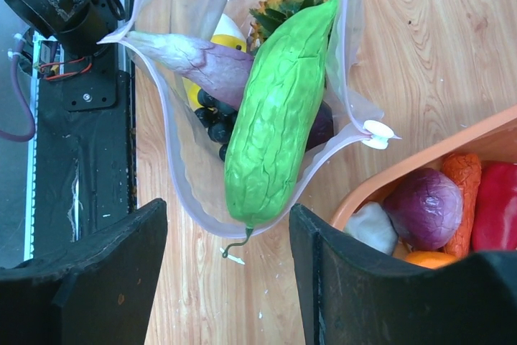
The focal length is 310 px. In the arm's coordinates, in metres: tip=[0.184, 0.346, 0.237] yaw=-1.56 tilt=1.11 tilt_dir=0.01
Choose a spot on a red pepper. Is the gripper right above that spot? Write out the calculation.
Red pepper: at (510, 182)
Where the gripper would land: (228, 211)
Error right in the image ≈ 0.264 m
Error up in the image ≈ 0.038 m
Image right, in the arm's axes = (cos(yaw), sin(yaw)) = (cos(-1.56), sin(-1.56)) = (0.011, -1.000)
Image up, in the arm's axes = (-sin(yaw), cos(yaw)) = (1.000, 0.011)
Move = error right * image right + error up * image up = 0.264 * (0.011, -1.000) + 0.038 * (1.000, 0.011) = (0.041, -0.264) m
New position = tip + move = (0.184, 0.346) + (0.041, -0.264) = (0.225, 0.082) m
Distance to move = sqrt(0.041^2 + (-0.264)^2) = 0.267 m
Lined up (within 0.02 m)? 0.267 >= 0.02, so no
